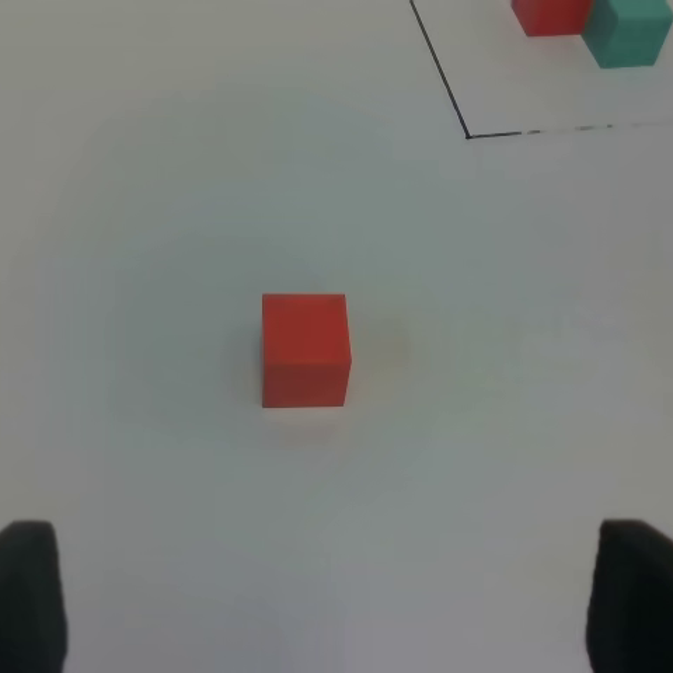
Q1. Which side of the red cube at [304, 349], right or left, should a spoon go if it must sit between the red cube at [304, 349] and the template at [543, 91] in the picture?
A1. Right.

Q2. Suppose the template at [543, 91] gets packed so it sits right over the red cube at [304, 349]. In the photo, does the template at [543, 91] move right or left?
A2. Left.

